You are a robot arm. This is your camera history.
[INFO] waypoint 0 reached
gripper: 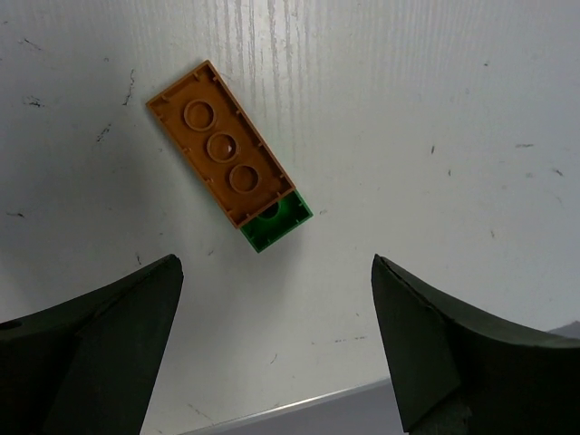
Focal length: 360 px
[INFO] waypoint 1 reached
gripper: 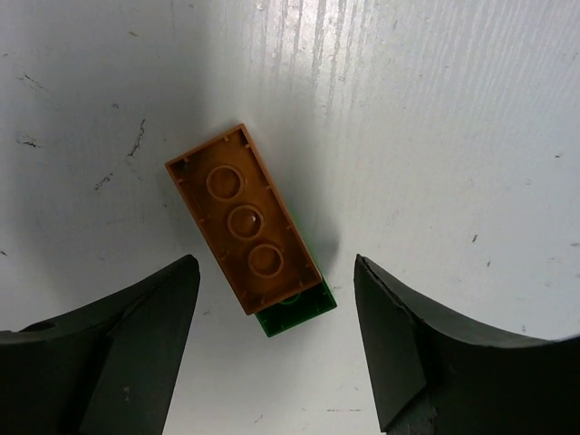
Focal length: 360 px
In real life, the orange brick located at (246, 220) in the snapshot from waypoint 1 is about 6.3 cm long.
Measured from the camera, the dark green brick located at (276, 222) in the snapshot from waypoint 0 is 16.4 cm away.
